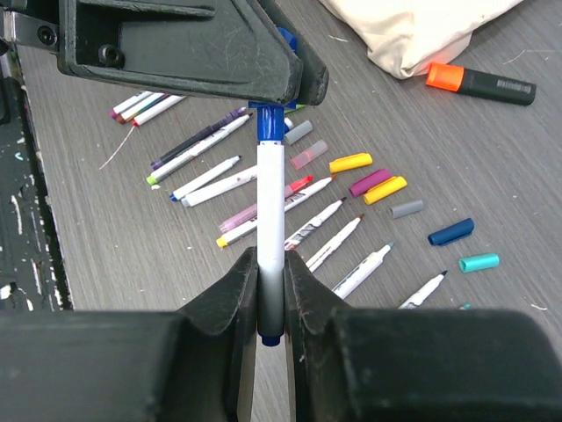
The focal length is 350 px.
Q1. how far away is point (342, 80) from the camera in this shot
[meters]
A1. Approximately 0.385 meters.

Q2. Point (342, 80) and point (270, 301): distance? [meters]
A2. It's about 0.329 meters.

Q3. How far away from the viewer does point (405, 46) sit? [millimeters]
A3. 340 millimeters or so.

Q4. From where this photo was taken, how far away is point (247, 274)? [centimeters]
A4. Roughly 10.9 centimeters from the viewpoint.

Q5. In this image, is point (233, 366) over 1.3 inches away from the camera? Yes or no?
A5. Yes.

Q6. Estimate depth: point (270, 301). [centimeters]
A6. 12.0 centimeters from the camera.

